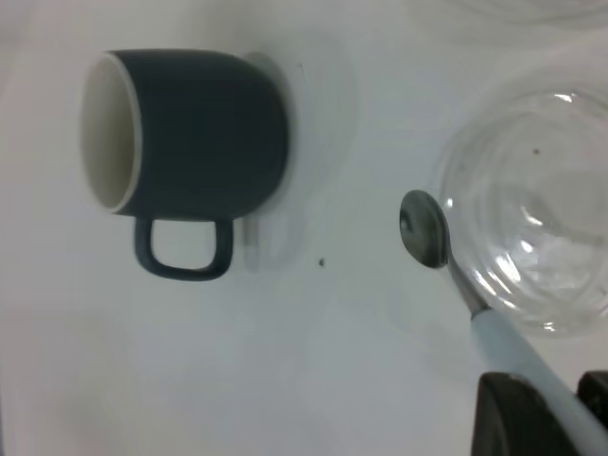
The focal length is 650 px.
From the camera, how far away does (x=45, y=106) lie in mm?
632

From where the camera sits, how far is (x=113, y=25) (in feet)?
1.65

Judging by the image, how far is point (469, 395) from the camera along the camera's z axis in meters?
0.27

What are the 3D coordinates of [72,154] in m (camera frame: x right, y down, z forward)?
(-0.209, -0.066, 0.587)

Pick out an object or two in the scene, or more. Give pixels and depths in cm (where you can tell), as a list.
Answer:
- clear cup lid [549,210]
- spoon [490,323]
- grey cup [191,136]: 30.6 cm

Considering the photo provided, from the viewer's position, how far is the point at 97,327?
1.863 ft

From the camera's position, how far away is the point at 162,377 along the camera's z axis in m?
0.48

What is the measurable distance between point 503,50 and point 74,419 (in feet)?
1.79

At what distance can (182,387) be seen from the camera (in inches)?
18.01

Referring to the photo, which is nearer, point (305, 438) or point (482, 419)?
point (482, 419)

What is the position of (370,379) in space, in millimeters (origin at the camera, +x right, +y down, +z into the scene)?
(32, 74, 314)

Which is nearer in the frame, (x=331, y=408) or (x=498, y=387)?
(x=498, y=387)

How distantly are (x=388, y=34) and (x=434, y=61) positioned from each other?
0.03 meters

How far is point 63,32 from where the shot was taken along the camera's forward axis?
22.91 inches

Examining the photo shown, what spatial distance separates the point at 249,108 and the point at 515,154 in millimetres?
138

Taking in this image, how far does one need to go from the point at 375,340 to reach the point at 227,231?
0.11 m

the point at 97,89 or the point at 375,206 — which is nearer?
the point at 375,206

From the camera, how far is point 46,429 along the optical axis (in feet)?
2.29
